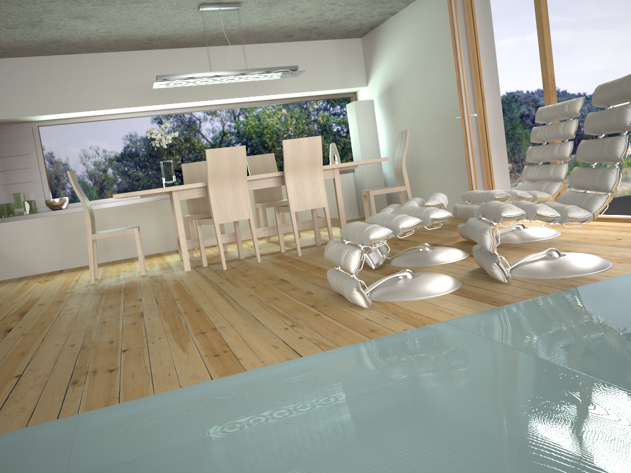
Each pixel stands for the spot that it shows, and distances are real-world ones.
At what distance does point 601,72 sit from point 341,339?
3.24 metres

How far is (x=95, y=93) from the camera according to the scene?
6416 millimetres

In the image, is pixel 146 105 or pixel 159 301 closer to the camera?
pixel 159 301

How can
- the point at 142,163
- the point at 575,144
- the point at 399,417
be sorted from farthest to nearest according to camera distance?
the point at 142,163 > the point at 575,144 > the point at 399,417

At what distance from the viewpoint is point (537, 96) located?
18486mm

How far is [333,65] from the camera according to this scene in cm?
739

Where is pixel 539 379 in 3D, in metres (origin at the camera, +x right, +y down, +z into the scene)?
(0.66, 0.47, 1.61)

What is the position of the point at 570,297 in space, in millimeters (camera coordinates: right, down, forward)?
(1118, 340, 2390)

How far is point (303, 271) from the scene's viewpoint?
3.97 metres

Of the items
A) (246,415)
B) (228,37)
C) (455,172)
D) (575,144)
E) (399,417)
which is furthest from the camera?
(228,37)

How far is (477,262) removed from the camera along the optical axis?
10.3 feet

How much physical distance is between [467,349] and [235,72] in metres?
4.15

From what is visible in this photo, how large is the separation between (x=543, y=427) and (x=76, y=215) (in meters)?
6.09

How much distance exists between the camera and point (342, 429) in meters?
1.47

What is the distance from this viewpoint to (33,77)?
20.3 ft

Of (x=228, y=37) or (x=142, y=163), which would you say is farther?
(x=142, y=163)

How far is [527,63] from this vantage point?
18369 millimetres

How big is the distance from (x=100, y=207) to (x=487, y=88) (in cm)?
456

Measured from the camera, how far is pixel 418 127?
6.48 meters

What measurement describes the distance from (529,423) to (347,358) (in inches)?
30.5

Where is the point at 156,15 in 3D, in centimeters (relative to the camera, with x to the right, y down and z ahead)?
(-157, -201, 538)

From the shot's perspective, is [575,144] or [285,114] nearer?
[575,144]

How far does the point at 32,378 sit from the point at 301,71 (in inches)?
158
